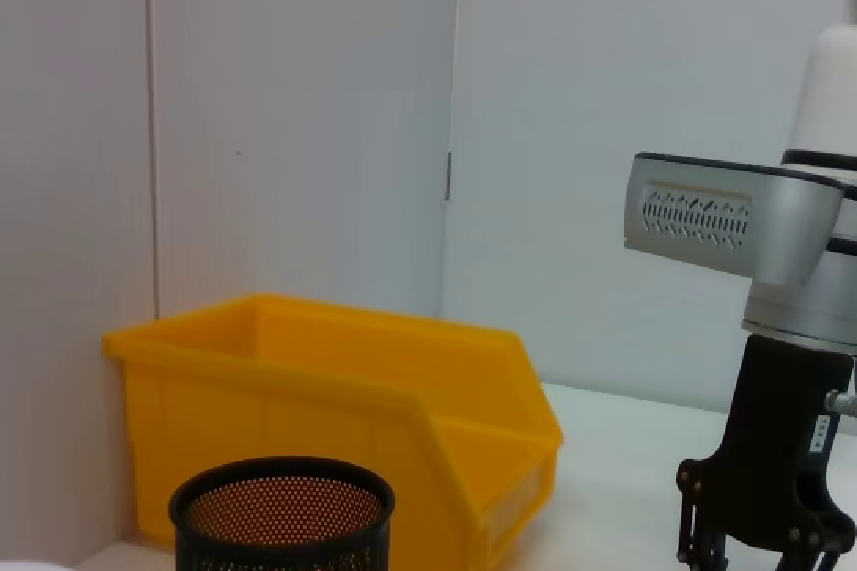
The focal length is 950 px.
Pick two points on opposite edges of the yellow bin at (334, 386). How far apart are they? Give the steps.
Physical size: about 23.9 cm
Edges: (127, 414), (553, 482)
Size in the image = sqrt((553 - 127)^2 + (482 - 414)^2) = 431 px
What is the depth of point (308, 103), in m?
0.653
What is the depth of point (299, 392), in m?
0.470
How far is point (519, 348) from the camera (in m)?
0.568
